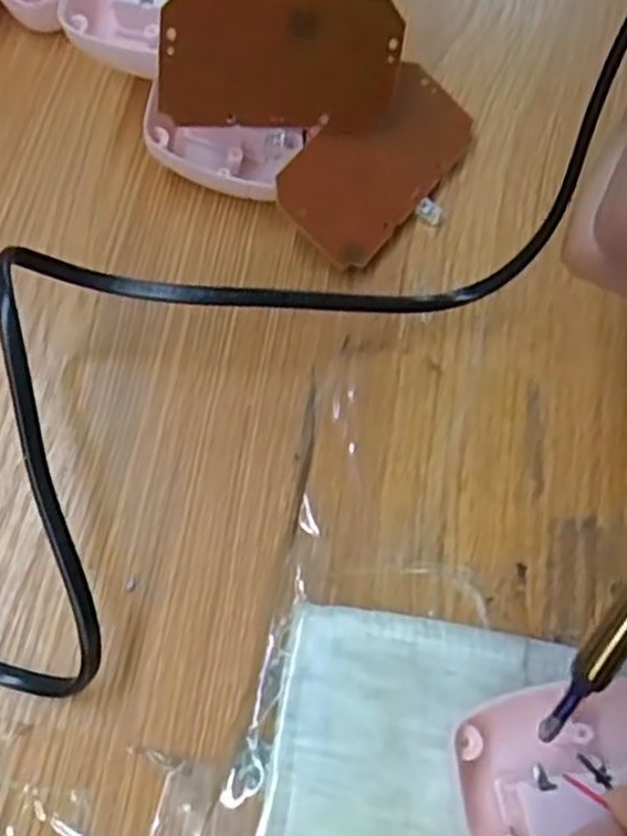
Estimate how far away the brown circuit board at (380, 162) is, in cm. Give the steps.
Opposite edges: (447, 92), (304, 237)
Real size ≈ 6.3 cm
Size in the image = √((447 − 304)² + (237 − 92)²) = 204 px
Focal length ≈ 830 px
Depth = focal length × real size / size in the image = 830 × 6.3 / 204 = 25.6 cm
